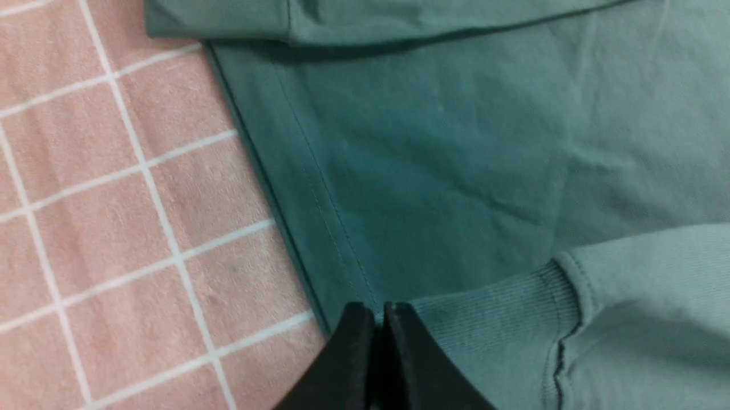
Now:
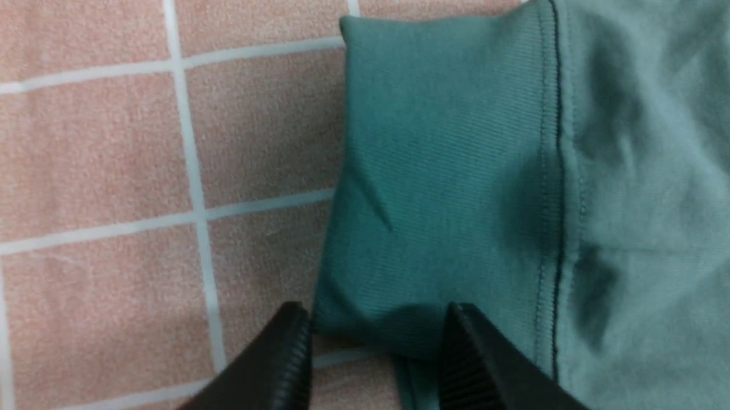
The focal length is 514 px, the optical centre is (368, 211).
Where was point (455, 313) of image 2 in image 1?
on the gripper
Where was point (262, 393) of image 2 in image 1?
on the gripper
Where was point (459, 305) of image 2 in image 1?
on the gripper
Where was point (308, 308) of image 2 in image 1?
on the gripper
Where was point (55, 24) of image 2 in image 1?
out of view
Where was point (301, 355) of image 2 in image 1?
on the gripper
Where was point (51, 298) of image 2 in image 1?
out of view
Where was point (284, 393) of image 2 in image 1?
on the gripper
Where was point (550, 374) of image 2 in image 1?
on the gripper
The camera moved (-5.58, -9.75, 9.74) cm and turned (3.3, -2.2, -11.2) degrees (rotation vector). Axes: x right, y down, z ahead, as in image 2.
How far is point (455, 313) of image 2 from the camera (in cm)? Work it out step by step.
Same point in image 1: it moves with the camera, so can't triangulate
Depth by eye ≈ 10.7 cm
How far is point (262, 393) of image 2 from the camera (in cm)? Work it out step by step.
Same point in image 1: it moves with the camera, so can't triangulate
Depth by eye ≈ 7.8 cm
